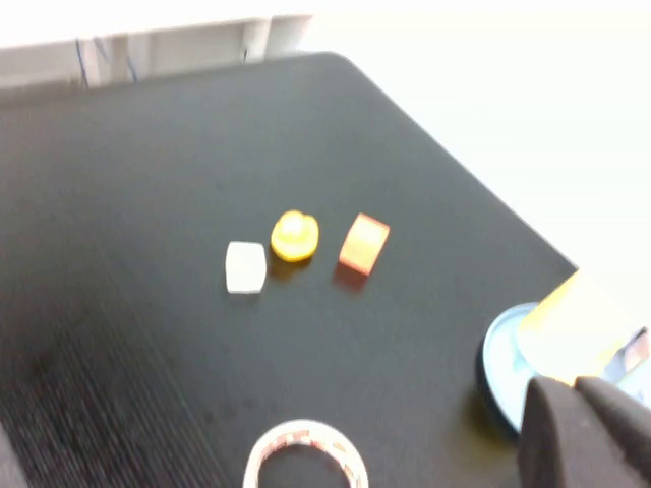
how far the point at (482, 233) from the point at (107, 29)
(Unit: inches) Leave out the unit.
20.9
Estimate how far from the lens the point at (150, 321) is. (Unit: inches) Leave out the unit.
20.0
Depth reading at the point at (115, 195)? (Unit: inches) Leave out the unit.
23.4
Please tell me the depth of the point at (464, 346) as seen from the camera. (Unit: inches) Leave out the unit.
22.7
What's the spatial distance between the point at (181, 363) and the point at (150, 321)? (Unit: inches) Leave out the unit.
1.9
